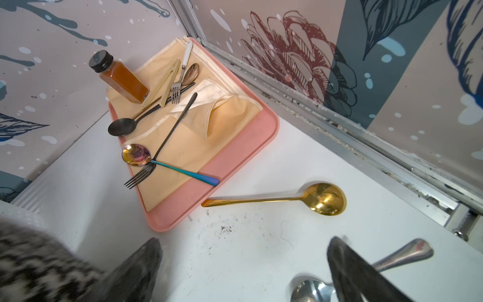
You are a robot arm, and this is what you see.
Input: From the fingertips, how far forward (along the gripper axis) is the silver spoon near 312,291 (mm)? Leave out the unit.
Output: 44
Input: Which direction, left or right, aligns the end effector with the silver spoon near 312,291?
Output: right
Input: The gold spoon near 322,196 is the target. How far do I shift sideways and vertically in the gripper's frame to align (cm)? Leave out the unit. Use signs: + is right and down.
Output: (11, 7)
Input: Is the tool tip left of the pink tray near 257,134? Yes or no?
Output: yes
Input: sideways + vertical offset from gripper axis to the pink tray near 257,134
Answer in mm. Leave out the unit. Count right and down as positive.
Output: (26, 21)
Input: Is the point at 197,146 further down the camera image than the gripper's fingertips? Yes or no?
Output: no
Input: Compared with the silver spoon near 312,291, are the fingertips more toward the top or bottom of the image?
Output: top
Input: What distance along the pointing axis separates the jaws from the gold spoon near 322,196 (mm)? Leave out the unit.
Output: 115
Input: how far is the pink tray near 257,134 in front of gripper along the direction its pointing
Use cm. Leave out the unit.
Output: 21
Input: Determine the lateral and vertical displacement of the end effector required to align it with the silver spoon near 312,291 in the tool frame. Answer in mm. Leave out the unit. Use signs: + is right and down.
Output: (81, 134)
